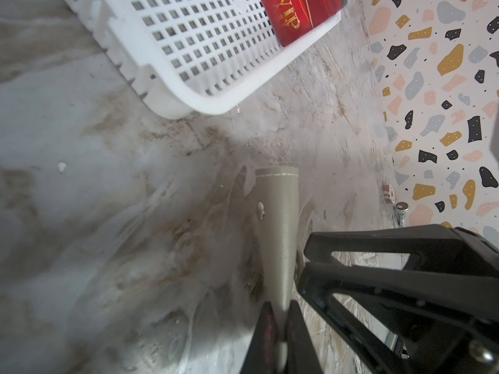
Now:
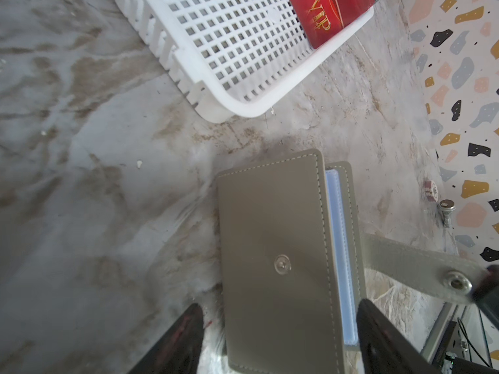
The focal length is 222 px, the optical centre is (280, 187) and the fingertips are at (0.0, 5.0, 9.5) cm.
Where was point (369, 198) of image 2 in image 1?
[336, 203]
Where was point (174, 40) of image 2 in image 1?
[111, 10]
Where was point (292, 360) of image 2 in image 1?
out of view
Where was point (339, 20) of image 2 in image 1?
[308, 20]
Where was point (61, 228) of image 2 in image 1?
out of view
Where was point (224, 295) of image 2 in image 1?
[180, 324]
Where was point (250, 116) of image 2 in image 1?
[213, 113]
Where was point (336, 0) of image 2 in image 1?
out of view
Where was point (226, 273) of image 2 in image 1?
[182, 298]
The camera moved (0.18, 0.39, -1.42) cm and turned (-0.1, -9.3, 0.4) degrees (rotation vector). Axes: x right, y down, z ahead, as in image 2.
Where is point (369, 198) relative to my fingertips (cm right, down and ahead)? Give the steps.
Same point in image 1: (336, 203)
Lens distortion: small
With the camera's turn undone = (336, 203) rotated by (0.1, 9.3, -0.4) degrees = (376, 203)
Parallax in x = 376 − 369 = 7 px, too small to triangulate
Estimated depth ≈ 26.7 cm
Right of the camera = (x − centre x) × depth / focal length = (369 − 280) × 26.7 / 222 = 10.7 cm
Down from the camera = (y − centre y) × depth / focal length = (198 − 187) × 26.7 / 222 = 1.3 cm
Offset = (right, down, depth) − fingertips = (10.7, 1.3, 26.7) − (0.0, 5.0, 9.5) = (10.7, -3.7, 17.2) cm
If I closed now, would that point be between the fingertips? no
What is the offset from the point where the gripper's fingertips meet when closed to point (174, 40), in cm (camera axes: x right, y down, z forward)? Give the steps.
Same point in image 1: (111, 10)
Lens distortion: small
With the camera's turn undone = (111, 10) rotated by (0.1, 9.3, -0.4) degrees = (161, 28)
Parallax in x = 161 − 174 = -13 px
Pixels from centre = 161 − 280 = -119 px
Depth = (focal length × move right − pixels from centre × move ahead) / parallax = (222 × 0.18 − (-119) × (-1.42)) / (-13) = (39.96 − 168.98) / (-13) = -129.02 / (-13) = 9.9 cm
Right of the camera ≈ -4.7 cm
Down from the camera ≈ -6.2 cm
Offset = (right, down, depth) − fingertips = (-4.7, -6.2, 9.9) − (0.0, 5.0, 9.5) = (-4.7, -11.2, 0.4) cm
If I closed now, would that point be between the fingertips? no
